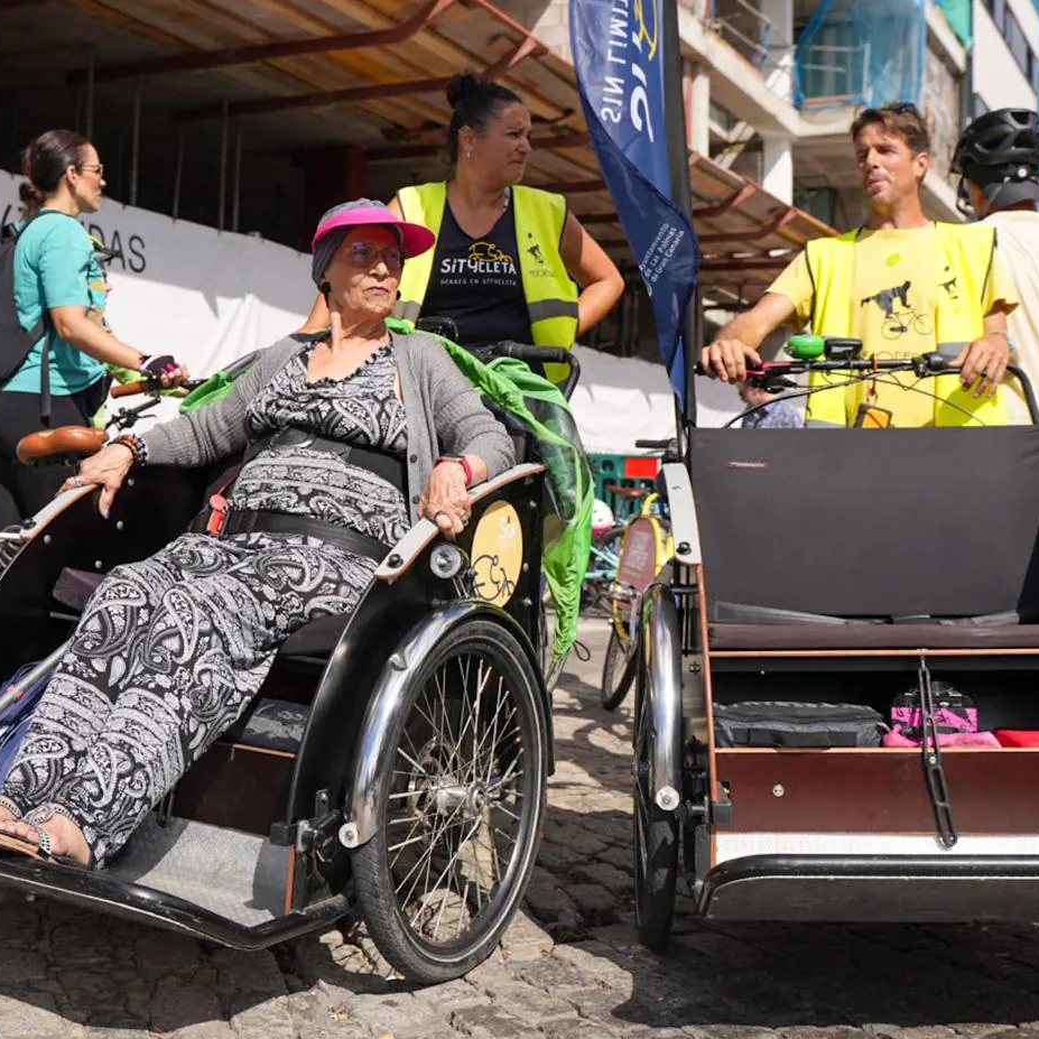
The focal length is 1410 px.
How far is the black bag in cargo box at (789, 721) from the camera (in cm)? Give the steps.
Edges: (714, 725), (884, 725)
Real size ≈ 36.1 cm
Apparent size = 884 - 714 = 170 px
Depth = focal length × real size / apparent size = 1410 × 36.1 / 170 = 299.4 cm
